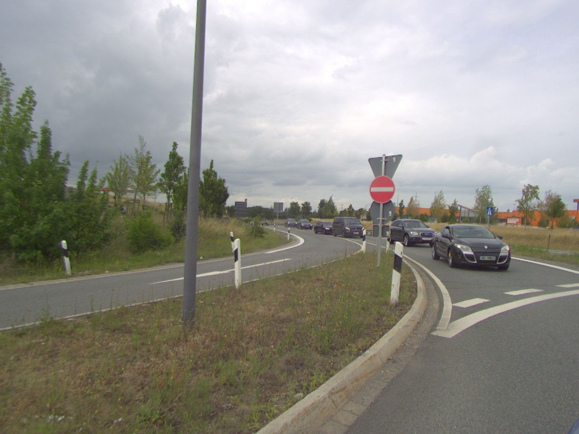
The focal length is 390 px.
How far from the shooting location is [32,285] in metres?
9.70

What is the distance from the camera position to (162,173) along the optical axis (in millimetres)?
31321

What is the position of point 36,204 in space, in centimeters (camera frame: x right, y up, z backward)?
(-907, 44, -1384)

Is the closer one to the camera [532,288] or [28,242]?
[532,288]

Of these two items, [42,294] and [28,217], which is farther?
[28,217]

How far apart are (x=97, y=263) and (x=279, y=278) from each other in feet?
27.6

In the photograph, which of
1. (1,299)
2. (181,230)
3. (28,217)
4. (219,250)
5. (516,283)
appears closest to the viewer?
(1,299)

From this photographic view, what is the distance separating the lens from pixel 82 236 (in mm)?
15175

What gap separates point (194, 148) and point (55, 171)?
1263 centimetres

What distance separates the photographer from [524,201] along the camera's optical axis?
45100mm

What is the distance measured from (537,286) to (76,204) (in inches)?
604

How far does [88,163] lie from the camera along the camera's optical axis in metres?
15.7

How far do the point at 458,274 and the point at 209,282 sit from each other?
6700mm

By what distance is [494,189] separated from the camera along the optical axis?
52876 mm

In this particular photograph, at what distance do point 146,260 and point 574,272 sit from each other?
14540 mm

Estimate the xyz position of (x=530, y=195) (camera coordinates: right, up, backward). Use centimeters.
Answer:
(2794, 240, -4473)

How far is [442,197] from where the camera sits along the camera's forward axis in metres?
64.7

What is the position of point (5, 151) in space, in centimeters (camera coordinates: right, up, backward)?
(-967, 215, -1316)

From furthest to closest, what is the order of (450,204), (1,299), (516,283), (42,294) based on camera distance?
(450,204) → (516,283) → (42,294) → (1,299)

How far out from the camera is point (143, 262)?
1481 centimetres

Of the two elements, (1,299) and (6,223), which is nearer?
(1,299)

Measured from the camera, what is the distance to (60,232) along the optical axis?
14.8 m

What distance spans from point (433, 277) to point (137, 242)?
1300cm
